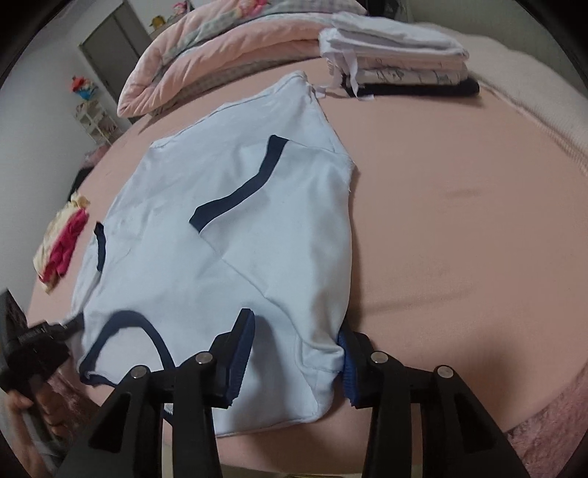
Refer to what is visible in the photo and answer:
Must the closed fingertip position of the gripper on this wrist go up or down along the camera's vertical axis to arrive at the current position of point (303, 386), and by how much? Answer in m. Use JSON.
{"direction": "down", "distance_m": 0.027}

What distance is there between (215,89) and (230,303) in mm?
770

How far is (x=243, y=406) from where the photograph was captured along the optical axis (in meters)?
0.094

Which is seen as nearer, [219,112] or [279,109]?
[279,109]

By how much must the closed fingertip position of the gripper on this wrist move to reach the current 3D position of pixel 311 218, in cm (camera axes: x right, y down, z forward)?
(0.9, -5.7, 0.0)

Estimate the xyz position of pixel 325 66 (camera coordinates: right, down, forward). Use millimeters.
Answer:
(75, -428, 382)

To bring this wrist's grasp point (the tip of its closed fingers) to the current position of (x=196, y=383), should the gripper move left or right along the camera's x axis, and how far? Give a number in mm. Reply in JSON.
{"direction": "left", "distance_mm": 32}

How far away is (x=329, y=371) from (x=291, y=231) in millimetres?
80

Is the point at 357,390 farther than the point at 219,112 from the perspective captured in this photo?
No

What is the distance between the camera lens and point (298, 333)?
3.81 inches

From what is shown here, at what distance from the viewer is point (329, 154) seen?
0.530 ft

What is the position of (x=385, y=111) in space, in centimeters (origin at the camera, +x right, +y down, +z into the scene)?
(10.7, -16.2, 20.7)

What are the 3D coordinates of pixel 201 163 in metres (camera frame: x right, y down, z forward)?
(-0.111, -0.108, 0.243)

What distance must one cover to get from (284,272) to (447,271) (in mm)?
91

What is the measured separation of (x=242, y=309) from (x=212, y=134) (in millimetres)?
296

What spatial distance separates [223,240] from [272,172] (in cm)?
6.7

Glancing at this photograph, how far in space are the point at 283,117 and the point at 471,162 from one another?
213mm

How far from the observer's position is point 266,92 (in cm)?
32.8

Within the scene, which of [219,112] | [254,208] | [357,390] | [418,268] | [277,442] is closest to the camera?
[357,390]

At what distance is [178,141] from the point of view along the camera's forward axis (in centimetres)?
34.4

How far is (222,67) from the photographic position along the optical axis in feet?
1.665

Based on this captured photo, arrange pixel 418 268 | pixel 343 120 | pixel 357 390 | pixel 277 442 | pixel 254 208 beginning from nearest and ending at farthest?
pixel 357 390
pixel 277 442
pixel 418 268
pixel 254 208
pixel 343 120

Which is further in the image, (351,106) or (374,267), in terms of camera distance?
(351,106)

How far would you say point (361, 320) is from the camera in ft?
0.351

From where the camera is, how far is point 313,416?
85 millimetres

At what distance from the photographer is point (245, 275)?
0.128 meters

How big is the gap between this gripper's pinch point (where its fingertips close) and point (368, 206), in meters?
0.084
